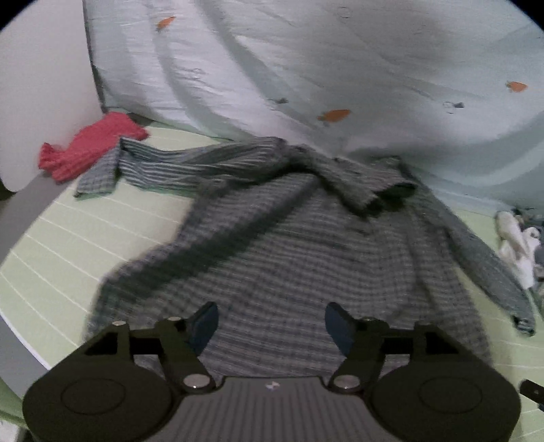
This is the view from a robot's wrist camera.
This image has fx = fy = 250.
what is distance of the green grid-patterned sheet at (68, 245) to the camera 31.3 centimetres
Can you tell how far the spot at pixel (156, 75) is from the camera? 46.8 centimetres
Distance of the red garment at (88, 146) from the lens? 45.6 centimetres
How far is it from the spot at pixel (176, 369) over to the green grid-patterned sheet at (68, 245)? 38.7 centimetres
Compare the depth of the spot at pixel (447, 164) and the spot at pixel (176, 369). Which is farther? the spot at pixel (447, 164)
